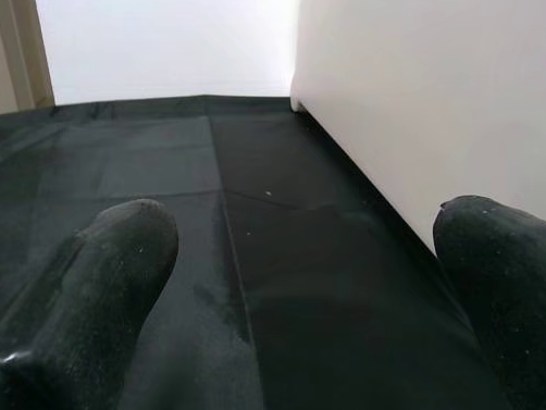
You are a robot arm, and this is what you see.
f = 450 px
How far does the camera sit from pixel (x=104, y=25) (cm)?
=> 51.8
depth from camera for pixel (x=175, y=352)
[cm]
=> 18.5
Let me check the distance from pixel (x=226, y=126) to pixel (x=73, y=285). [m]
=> 0.424
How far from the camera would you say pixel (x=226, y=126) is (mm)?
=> 476
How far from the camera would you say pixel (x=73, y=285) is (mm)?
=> 64
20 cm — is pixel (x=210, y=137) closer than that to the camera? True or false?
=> false
